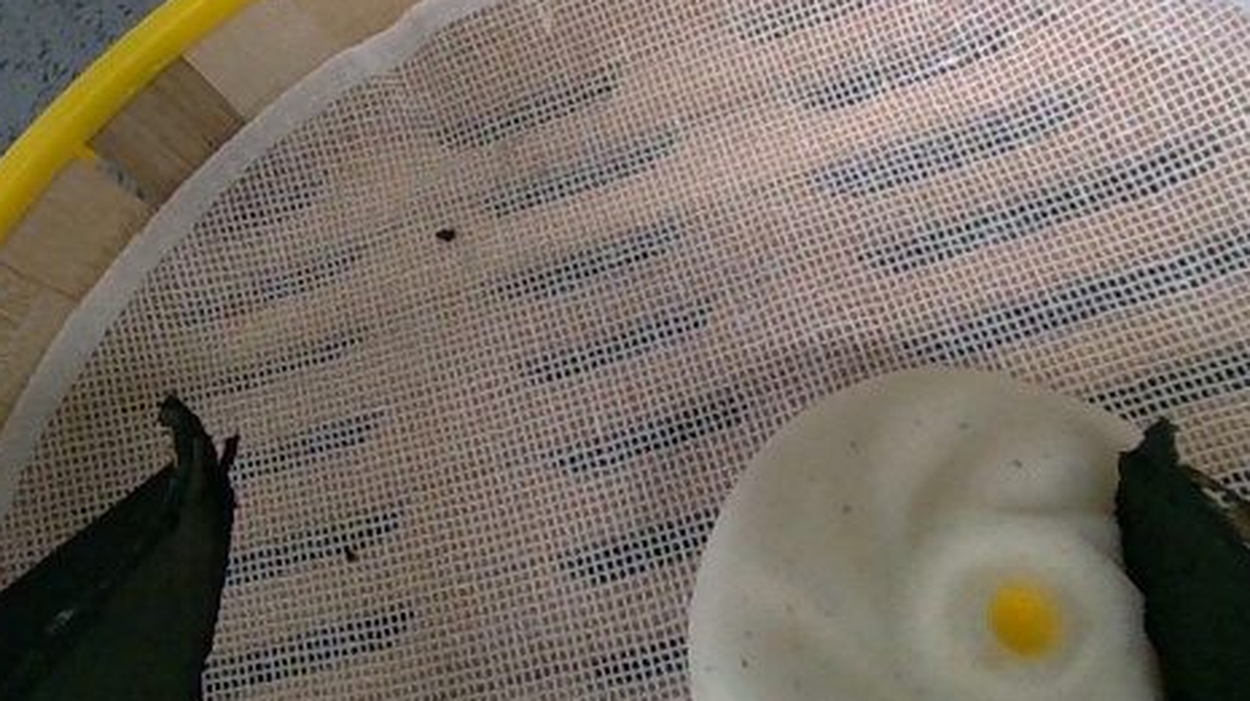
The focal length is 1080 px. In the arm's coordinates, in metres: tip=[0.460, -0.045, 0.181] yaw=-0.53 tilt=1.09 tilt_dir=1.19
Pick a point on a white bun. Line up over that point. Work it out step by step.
White bun: pixel (931, 678)
Where the gripper would land: (711, 584)
Gap right in the image ≈ 0.023 m
Gap up in the image ≈ -0.017 m
Image right, in the arm's axes = (cos(yaw), sin(yaw)) = (cos(-0.53), sin(-0.53)) = (0.863, -0.506)
Image up, in the arm's axes = (-sin(yaw), cos(yaw)) = (0.506, 0.863)
Move = gap right × image right + gap up × image up = 0.023 × (0.863, -0.506) + (-0.017) × (0.506, 0.863) = (0.011, -0.026) m
New position = tip + move = (0.460, -0.045) + (0.011, -0.026) = (0.471, -0.071) m
Length of the move = √(0.011² + (-0.026)²) = 0.028 m
Lined up before the move (within 0.02 m)? 0.028 ≥ 0.02, so no
